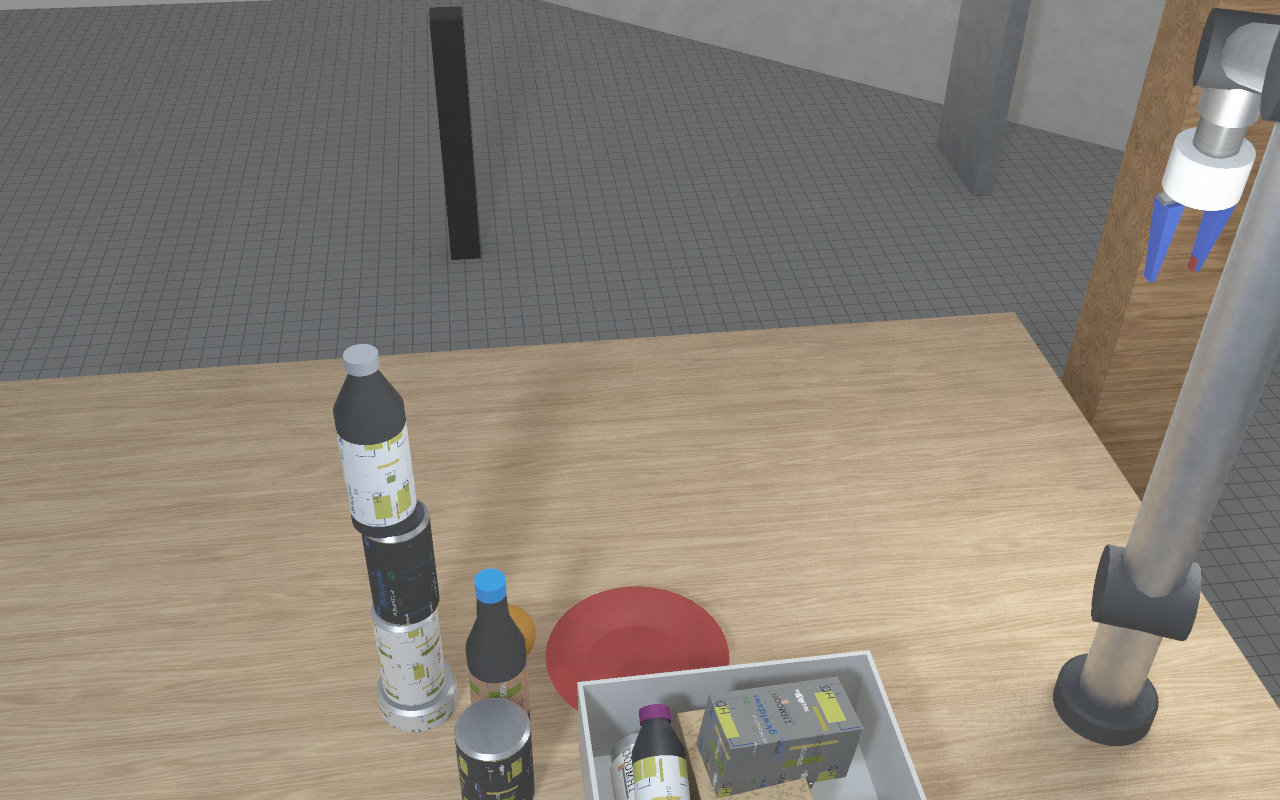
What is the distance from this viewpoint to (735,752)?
113.3cm

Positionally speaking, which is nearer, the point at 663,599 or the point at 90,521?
the point at 663,599

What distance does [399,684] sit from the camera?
130.0 centimetres

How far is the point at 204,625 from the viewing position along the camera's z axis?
1456 mm

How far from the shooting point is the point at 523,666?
1263 mm

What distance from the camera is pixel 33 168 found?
3963 millimetres

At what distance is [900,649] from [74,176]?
3.377 meters

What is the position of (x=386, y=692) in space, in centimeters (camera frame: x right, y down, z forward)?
(-26.8, 30.9, 132.7)

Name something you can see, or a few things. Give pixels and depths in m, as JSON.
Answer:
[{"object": "can", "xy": [410, 659], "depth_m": 1.276}]

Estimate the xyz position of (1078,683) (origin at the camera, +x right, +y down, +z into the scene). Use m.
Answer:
(0.475, 0.307, 1.361)

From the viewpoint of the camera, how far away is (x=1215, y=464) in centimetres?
111.9

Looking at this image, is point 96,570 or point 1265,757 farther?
point 96,570

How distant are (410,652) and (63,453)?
71.3 cm

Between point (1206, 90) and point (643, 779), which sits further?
point (1206, 90)

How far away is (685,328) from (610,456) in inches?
64.49

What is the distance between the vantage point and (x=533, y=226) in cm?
372.0

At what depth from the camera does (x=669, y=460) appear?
66.86 inches

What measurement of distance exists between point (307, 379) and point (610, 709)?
0.797 metres
